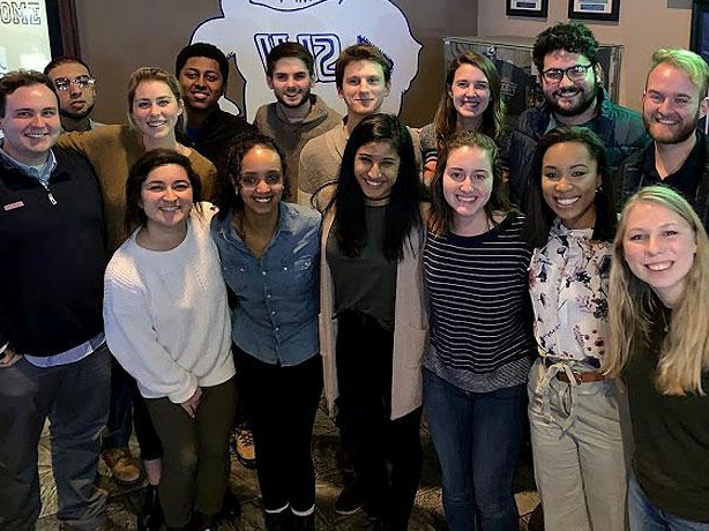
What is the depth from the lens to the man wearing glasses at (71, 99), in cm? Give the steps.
Opposite edges: (63, 56), (88, 130)
Real size across the view ≈ 29.2 cm
Size in the image = sqrt((88 - 63)^2 + (130 - 56)^2) = 78 px
Focal length ≈ 690 px
Depth = focal length * real size / size in the image = 690 * 29.2 / 78 = 258.3 cm
